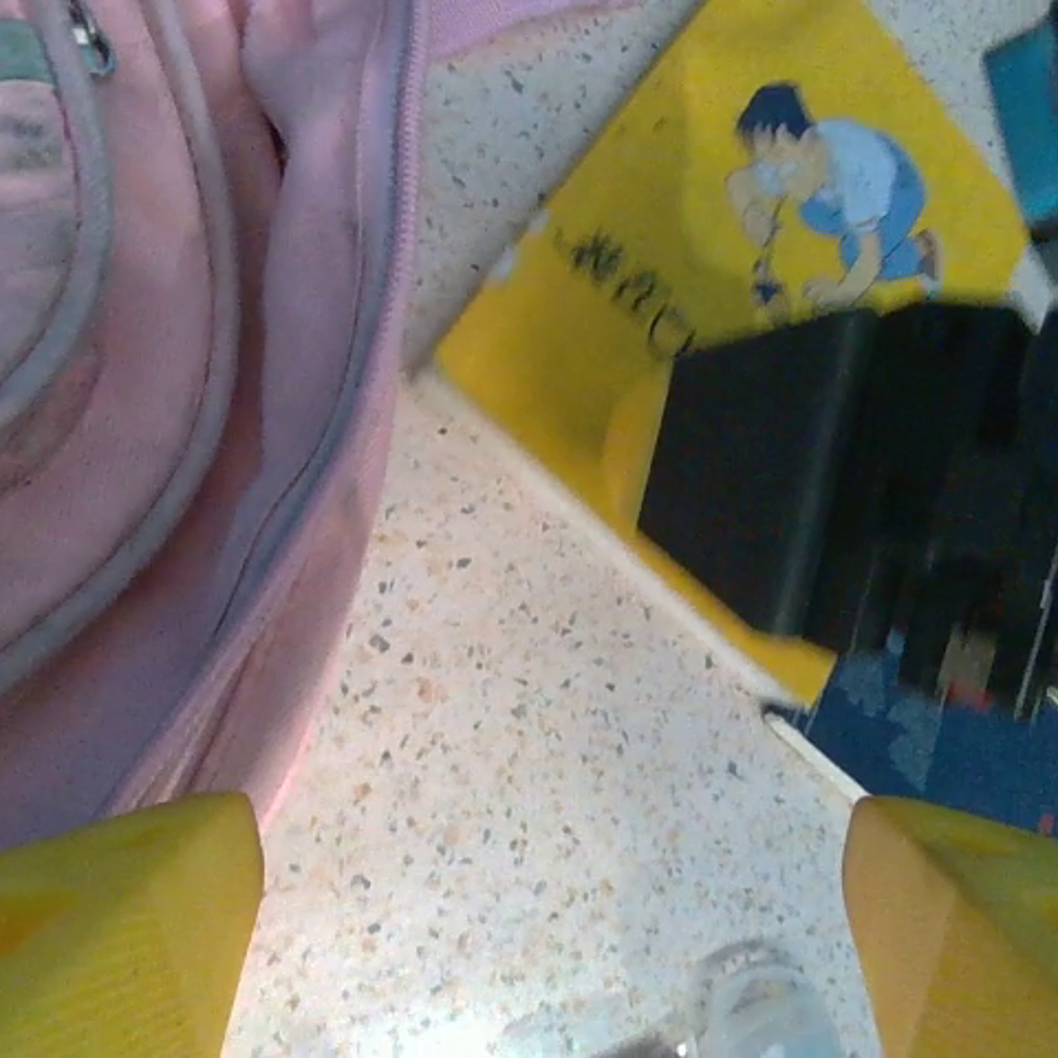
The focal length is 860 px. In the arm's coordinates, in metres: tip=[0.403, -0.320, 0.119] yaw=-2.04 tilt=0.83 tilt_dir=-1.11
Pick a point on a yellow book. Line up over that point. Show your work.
Yellow book: pixel (715, 243)
Where the gripper would land: (291, 757)
Gap right in the image ≈ 0.110 m
Gap up in the image ≈ 0.137 m
Image right, in the arm's axes = (cos(yaw), sin(yaw)) = (cos(-2.04), sin(-2.04)) = (-0.452, -0.892)
Image up, in the arm's axes = (-sin(yaw), cos(yaw)) = (0.892, -0.452)
Move = gap right × image right + gap up × image up = 0.110 × (-0.452, -0.892) + 0.137 × (0.892, -0.452) = (0.072, -0.160) m
New position = tip + move = (0.403, -0.320) + (0.072, -0.160) = (0.475, -0.480) m
Distance to move = √(0.072² + (-0.160)²) = 0.175 m
Lined up to begin with (within 0.02 m)? 0.175 ≥ 0.02, so no
